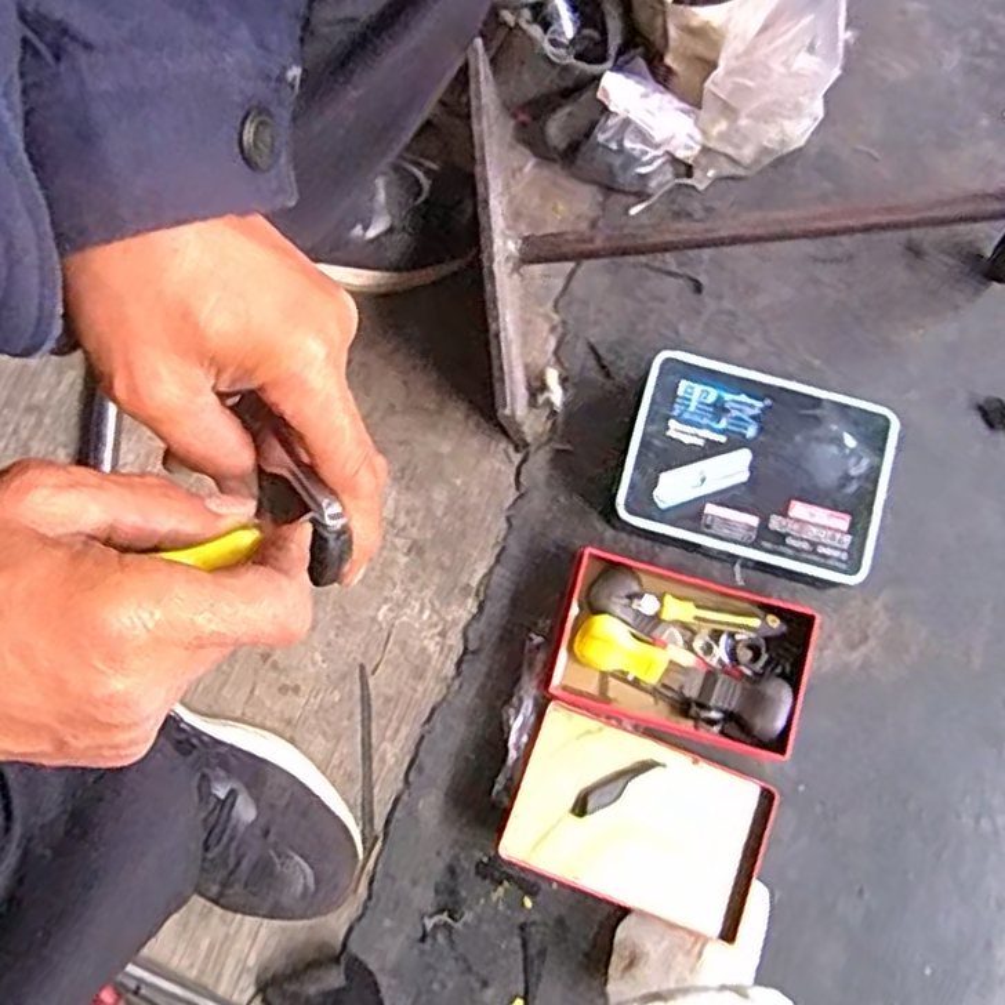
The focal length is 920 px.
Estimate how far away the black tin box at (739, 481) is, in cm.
60.2
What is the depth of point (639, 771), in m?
0.568
